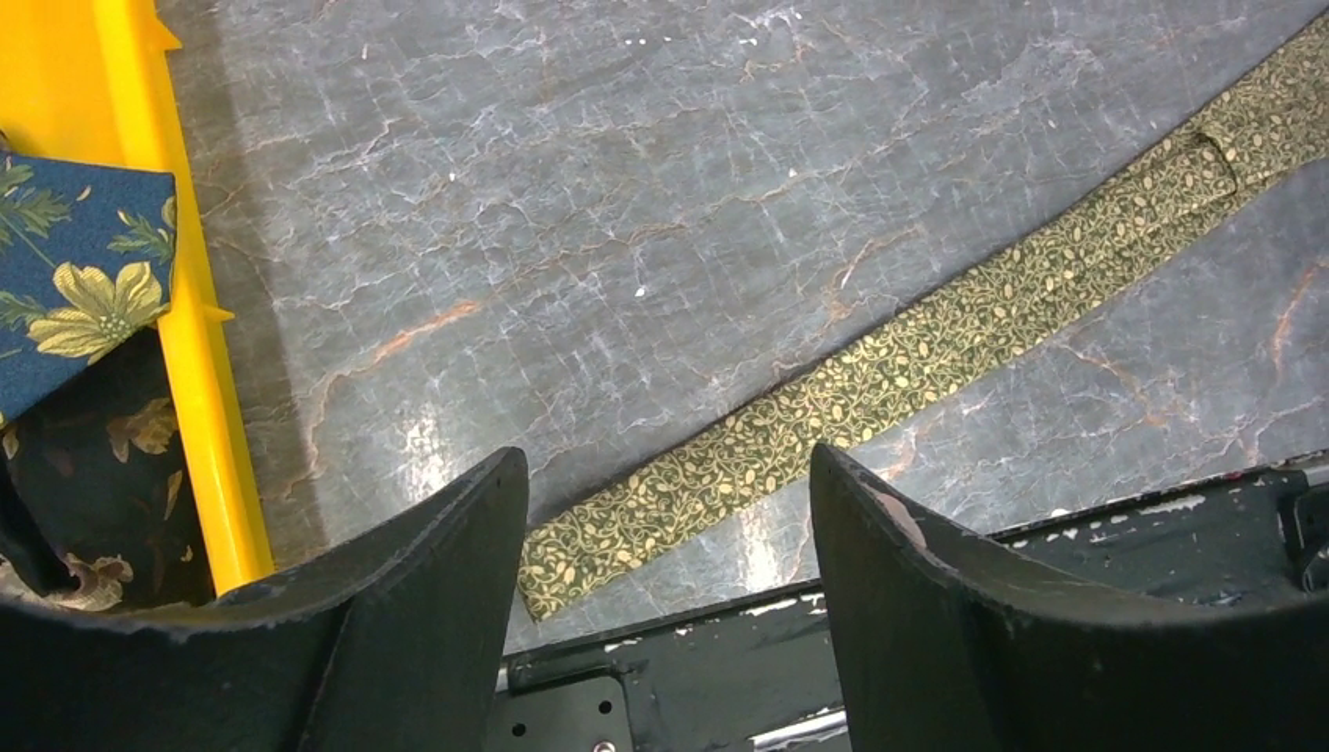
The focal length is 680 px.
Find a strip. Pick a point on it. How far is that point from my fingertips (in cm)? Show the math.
Where the fingertips would meet: at (665, 462), depth: about 14.9 cm
Strip: at (1257, 132), depth: about 41.2 cm
Ahead = object depth - fingertip depth = 41.2 - 14.9 = 26.3 cm
Right of the fingertips: about 36.1 cm
Down from the fingertips: about -16.9 cm
Total distance = sqrt(ahead^2 + right^2 + down^2) = sqrt(26.3^2 + 36.1^2 + (-16.9)^2) = 47.8 cm
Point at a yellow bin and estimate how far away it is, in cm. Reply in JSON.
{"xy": [85, 77], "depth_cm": 29.5}
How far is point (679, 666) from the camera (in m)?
0.331
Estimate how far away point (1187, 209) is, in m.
0.400
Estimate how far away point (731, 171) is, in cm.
35.6
